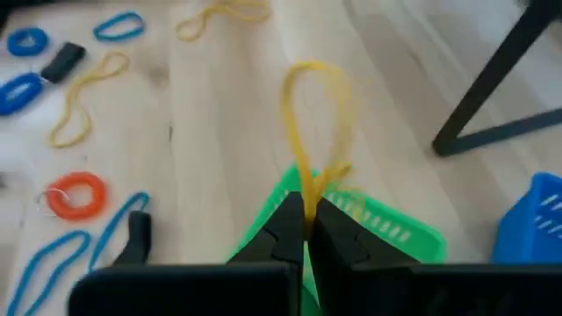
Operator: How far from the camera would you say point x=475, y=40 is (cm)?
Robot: 34.1
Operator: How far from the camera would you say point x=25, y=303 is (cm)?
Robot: 22.6
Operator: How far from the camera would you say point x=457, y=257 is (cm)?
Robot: 22.7
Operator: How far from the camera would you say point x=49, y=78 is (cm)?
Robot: 33.8
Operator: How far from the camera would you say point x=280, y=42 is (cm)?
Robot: 35.8
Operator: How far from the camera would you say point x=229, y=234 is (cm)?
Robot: 24.5
